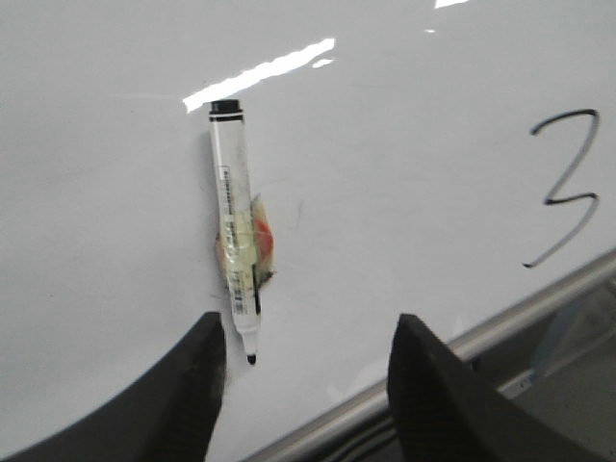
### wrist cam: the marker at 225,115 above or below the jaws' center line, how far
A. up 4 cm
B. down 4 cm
A.

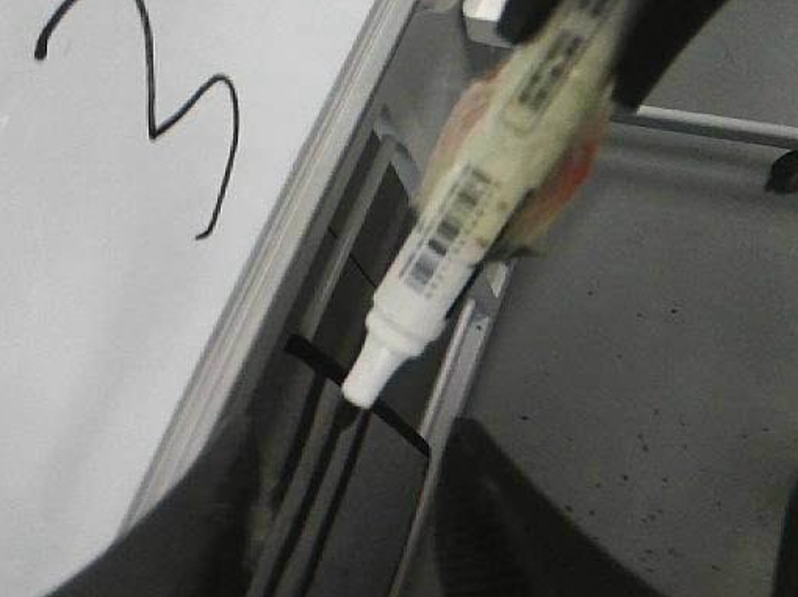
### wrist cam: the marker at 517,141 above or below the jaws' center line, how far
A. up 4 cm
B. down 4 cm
A.

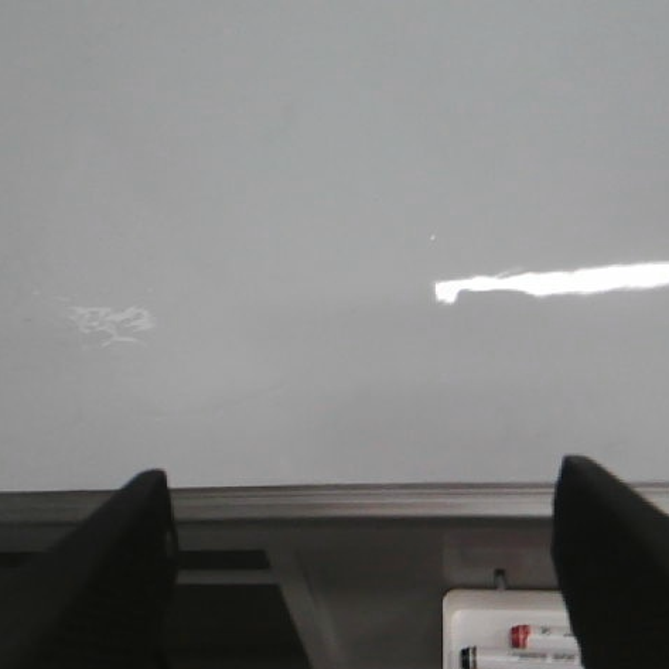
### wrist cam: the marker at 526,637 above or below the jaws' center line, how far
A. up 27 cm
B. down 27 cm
B.

